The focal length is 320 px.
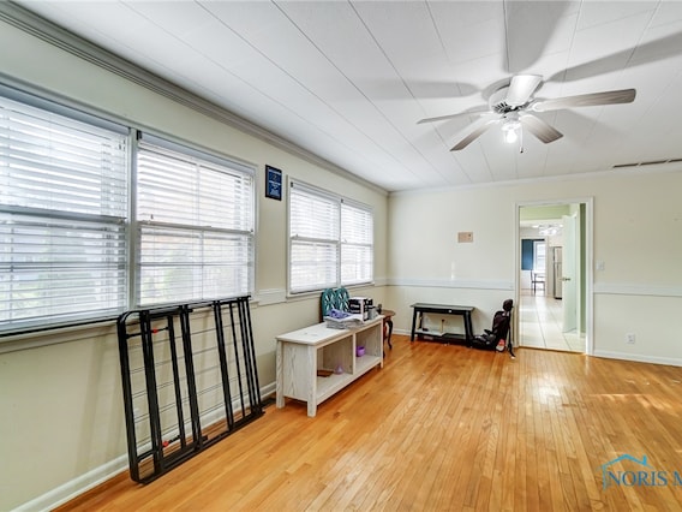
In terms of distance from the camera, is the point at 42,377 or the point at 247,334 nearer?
the point at 42,377

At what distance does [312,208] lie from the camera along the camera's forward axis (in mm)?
3789

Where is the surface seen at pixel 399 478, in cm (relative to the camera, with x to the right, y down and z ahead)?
(35, 134, 191)

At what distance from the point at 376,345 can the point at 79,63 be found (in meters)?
3.56

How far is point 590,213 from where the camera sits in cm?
435

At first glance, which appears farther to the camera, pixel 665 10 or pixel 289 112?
pixel 289 112

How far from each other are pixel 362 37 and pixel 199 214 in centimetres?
168

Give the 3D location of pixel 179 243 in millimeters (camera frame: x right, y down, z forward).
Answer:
(-1183, -91, 2354)

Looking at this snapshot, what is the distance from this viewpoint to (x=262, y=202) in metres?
3.05

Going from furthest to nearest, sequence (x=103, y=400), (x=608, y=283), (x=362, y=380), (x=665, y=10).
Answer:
(x=608, y=283) → (x=362, y=380) → (x=103, y=400) → (x=665, y=10)

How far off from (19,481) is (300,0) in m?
2.67

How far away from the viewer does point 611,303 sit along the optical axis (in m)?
4.23

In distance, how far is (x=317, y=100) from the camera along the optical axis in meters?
2.44

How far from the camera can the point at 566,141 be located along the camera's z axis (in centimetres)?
322

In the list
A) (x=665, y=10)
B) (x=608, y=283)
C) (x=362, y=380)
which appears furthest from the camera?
(x=608, y=283)

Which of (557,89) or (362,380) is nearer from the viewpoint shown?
(557,89)

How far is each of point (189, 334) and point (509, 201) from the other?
15.3ft

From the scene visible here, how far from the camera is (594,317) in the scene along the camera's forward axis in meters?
4.30

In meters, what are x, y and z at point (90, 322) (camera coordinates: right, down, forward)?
(-1.42, 0.38, 1.83)

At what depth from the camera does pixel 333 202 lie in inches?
164

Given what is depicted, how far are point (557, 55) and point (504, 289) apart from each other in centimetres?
364

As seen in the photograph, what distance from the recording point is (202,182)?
253 centimetres

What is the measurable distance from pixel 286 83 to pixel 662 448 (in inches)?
143
